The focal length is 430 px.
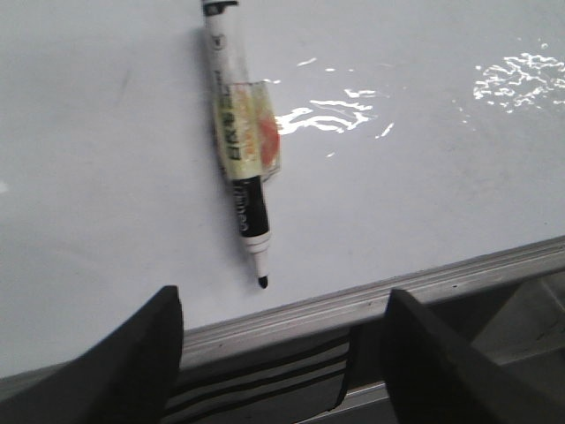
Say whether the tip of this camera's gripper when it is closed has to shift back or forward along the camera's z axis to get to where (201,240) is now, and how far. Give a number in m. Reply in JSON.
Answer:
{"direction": "forward", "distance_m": 0.103}

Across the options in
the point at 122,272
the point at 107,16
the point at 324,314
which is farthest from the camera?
the point at 324,314

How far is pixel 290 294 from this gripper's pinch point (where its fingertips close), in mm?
120

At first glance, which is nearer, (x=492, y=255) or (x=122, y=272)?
(x=122, y=272)

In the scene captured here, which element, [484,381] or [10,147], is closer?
[484,381]

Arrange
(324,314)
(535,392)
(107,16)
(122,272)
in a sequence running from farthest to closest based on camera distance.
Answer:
(324,314) > (122,272) > (107,16) > (535,392)

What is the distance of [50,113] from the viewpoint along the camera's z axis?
196 millimetres

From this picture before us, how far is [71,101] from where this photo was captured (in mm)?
196

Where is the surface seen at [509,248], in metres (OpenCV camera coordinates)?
(0.132, 0.032, 0.256)

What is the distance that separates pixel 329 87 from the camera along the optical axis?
21.7 cm

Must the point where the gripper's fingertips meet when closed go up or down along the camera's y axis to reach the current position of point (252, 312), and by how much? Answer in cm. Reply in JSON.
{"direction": "down", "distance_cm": 3.0}

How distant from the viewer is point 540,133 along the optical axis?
246mm

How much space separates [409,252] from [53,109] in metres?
0.19

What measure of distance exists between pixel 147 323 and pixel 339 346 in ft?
1.05

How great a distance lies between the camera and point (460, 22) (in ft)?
0.73

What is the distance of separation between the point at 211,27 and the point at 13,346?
6.97 inches

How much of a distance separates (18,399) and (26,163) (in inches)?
6.29

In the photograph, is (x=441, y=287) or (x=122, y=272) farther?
(x=441, y=287)

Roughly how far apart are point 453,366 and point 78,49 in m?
0.19

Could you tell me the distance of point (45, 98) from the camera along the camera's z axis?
194 mm

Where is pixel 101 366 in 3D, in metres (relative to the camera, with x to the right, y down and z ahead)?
(-0.031, 0.029, 0.075)

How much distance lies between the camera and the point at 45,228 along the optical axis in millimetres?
205

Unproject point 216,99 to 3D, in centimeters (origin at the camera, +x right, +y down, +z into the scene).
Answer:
(-2.9, -4.1, 18.9)

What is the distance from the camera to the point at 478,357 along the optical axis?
82mm

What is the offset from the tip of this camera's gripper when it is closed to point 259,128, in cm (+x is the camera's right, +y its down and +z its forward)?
(-1.0, -6.3, 7.9)

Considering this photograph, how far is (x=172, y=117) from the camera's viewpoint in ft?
0.67

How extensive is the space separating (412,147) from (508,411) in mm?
180
